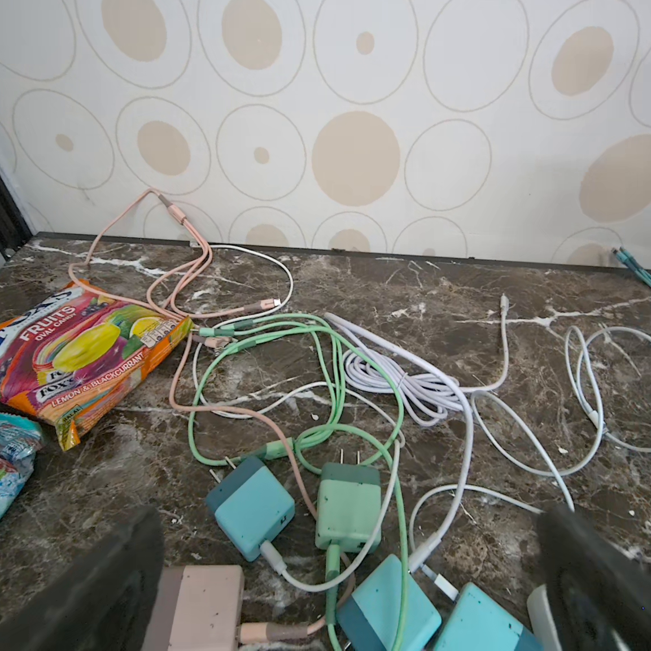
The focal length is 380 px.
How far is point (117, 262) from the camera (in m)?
0.44
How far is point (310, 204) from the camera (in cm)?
48.6
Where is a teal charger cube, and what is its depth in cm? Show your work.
Pixel: (250, 503)
Opposite edges: (226, 477), (275, 536)
Size in pixels = √((275 − 226)² + (536 − 477)²) = 77 px
Real size ≈ 4.8 cm
Distance = focal length × real size ÷ size in pixels = 380 × 4.8 ÷ 77 = 23.7 cm
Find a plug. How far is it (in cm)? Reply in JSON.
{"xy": [367, 616], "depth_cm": 20.5}
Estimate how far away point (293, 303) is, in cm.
41.3
